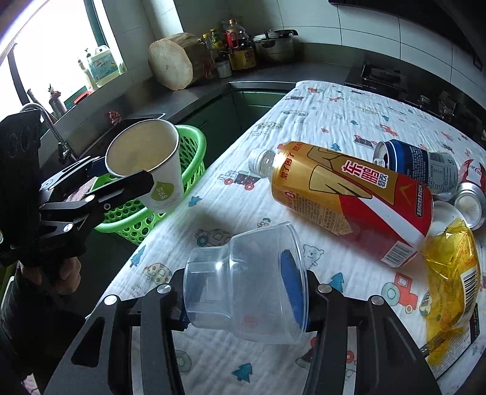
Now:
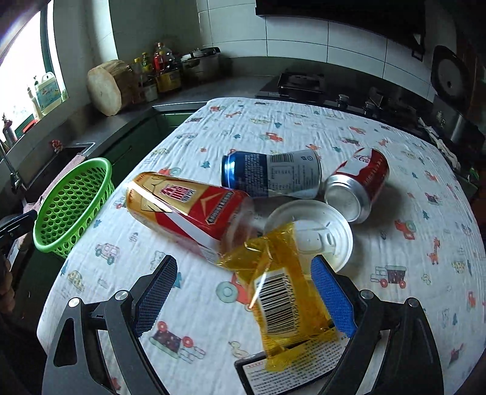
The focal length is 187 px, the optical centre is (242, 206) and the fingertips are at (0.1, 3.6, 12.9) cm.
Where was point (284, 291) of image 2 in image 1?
[474, 287]
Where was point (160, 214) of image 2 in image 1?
[350, 199]
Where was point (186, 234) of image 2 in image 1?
[387, 227]
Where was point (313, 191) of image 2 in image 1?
[450, 194]
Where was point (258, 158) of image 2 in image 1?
[421, 152]
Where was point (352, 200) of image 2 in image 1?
[474, 208]
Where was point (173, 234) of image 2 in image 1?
[356, 225]
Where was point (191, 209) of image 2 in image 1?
[394, 198]
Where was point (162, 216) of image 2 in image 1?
[353, 201]
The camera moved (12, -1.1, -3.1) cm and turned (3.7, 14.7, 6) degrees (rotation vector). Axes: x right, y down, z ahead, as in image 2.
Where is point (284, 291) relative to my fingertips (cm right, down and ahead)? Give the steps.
Same point in image 1: (474, 287)
Lens distortion: too large to triangulate
Depth by eye ≈ 10.2 cm
Right of the camera ≈ 2.5 cm
Down from the camera ≈ 5.1 cm
From the fingertips = (right, down, depth) - fingertips = (2.5, 5.1, 10.2) - (0.1, 3.6, 12.9) = (2.4, 1.5, -2.7) cm
Is that point where the fingertips would close? maybe
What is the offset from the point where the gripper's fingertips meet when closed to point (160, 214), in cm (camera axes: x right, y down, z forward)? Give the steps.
Same point in image 1: (350, 199)
Lens distortion: too large to triangulate
Depth by eye ≈ 16.2 cm
Right of the camera ≈ -7.6 cm
Down from the camera ≈ 0.7 cm
From the fingertips = (right, down, depth) - fingertips = (-7.6, 0.7, 16.2) - (0.1, 3.6, 12.9) = (-7.7, -2.9, 3.3) cm
Is that point where the fingertips would close? no
